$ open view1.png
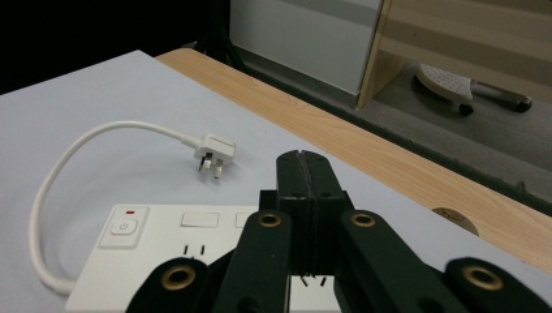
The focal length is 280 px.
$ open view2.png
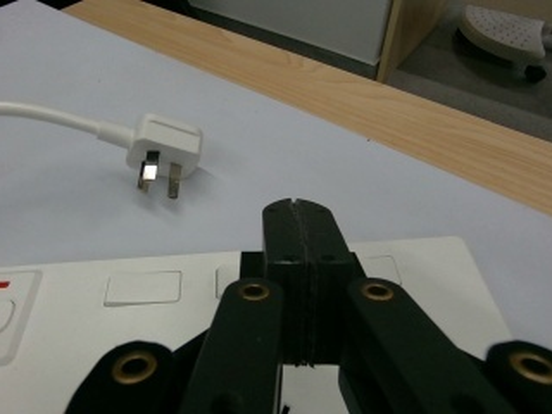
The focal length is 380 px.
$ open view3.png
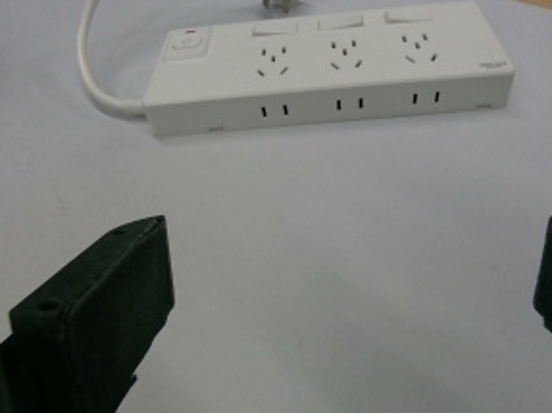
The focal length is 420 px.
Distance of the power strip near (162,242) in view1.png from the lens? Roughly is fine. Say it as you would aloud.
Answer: two hundred sixteen millimetres
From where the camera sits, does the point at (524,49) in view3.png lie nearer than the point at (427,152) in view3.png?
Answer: no
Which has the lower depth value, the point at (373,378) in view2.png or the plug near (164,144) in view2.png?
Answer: the point at (373,378) in view2.png
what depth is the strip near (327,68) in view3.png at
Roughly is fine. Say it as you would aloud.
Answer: two hundred forty-two millimetres
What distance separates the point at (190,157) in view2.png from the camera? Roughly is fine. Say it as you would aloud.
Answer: one hundred ninety-nine millimetres
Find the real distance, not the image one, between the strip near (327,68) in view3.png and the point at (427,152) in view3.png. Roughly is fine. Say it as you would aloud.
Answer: seventy-six millimetres
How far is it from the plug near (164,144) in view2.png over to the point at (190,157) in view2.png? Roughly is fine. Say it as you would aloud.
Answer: sixteen millimetres
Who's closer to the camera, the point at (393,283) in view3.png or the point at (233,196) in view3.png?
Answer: the point at (393,283) in view3.png
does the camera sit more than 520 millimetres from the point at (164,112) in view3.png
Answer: no
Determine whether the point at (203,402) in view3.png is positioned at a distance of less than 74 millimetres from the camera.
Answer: no
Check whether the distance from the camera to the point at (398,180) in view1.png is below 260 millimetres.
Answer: no
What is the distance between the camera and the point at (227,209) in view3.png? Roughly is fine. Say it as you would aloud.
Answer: two hundred seventeen millimetres
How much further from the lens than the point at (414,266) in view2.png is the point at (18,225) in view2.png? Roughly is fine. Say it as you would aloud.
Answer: forty-four millimetres
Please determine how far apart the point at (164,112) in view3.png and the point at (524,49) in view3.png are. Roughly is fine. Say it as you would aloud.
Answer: two hundred forty millimetres
